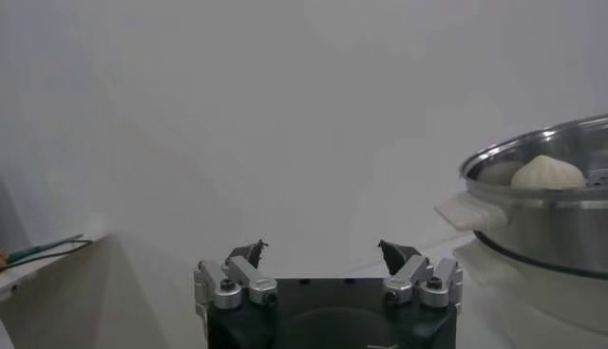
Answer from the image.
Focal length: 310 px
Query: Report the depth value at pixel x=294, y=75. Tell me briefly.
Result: Looks like 63.5cm.
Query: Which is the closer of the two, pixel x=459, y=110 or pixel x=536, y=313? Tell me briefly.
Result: Going with pixel x=536, y=313.
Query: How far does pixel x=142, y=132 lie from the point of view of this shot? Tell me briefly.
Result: About 65.5cm.
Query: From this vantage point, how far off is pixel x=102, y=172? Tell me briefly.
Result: Around 67.2cm.
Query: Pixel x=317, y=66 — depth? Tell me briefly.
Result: Somewhere near 63.1cm.
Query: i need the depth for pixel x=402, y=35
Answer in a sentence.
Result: That's 62.0cm.
